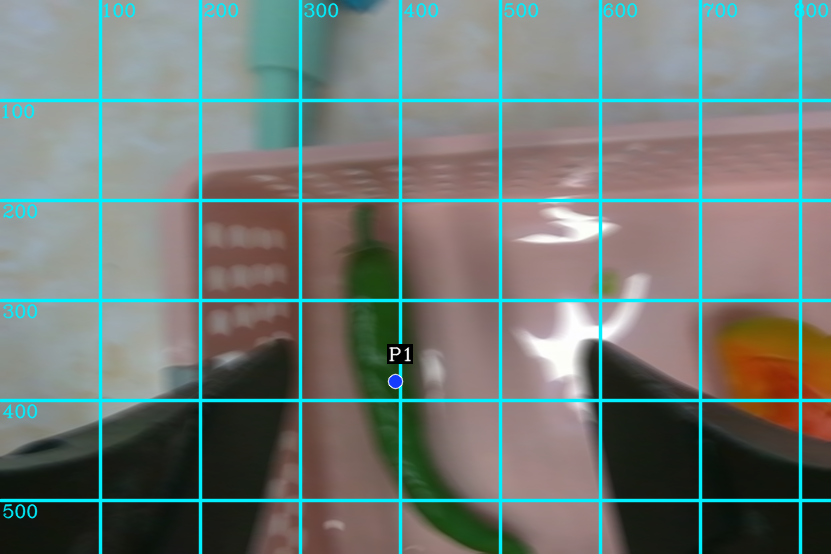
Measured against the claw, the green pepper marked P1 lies left.
